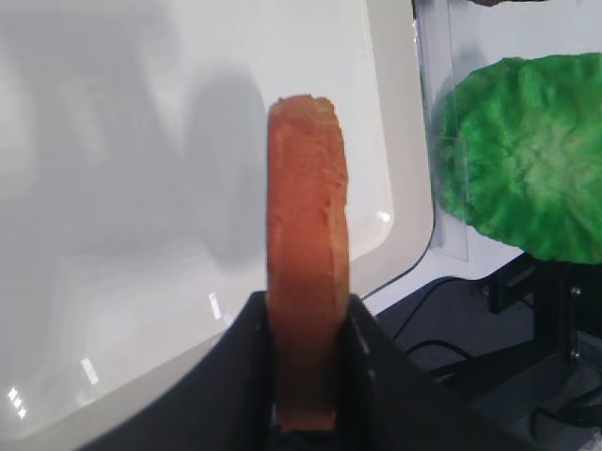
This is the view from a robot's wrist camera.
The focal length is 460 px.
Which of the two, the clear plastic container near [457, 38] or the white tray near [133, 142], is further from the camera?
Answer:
the clear plastic container
